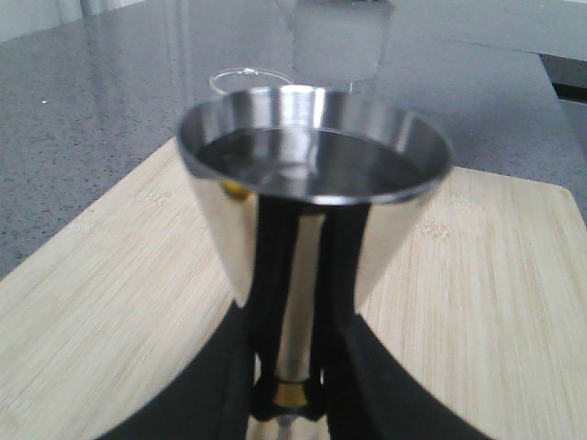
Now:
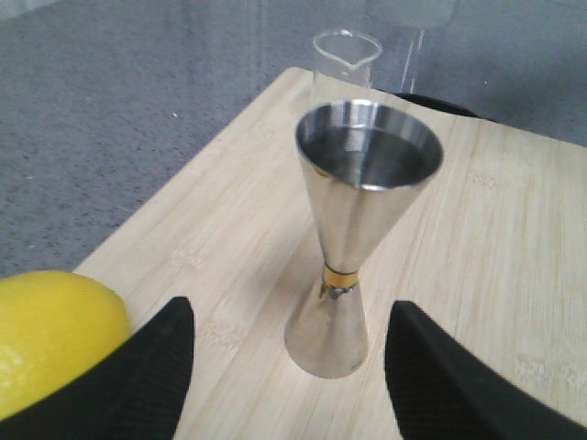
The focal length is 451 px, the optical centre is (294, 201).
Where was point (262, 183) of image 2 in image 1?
[146, 264]
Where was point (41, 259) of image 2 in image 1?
out of view
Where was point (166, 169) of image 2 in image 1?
[16, 257]
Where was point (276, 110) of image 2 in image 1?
[175, 167]
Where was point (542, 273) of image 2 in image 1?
[529, 352]
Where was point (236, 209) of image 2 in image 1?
[101, 307]
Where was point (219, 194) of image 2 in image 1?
[80, 287]
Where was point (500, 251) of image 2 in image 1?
[469, 326]
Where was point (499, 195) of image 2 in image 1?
[455, 249]
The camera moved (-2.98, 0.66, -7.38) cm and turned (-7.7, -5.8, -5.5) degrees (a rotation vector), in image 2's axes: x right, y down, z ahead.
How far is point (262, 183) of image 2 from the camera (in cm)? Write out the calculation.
In image 1: (146, 264)
Lens distortion: small
Corrected for the turn = (146, 264) rotated by (7.7, 5.8, 5.5) degrees = (194, 190)
Shift in x = 194 - 262 = -68 px
Pixels from centre = 194 - 294 = -100 px
Depth = (focal length * move right - pixels from centre * move ahead) / shift = (451 * (-2.98) - (-100) * (-7.38)) / (-68) = (-1343.98 - 738) / (-68) = -2081.98 / (-68) = 30.6 cm
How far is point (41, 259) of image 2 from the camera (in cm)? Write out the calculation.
In image 1: out of view, so can't triangulate
Depth ≈ 26.8 cm
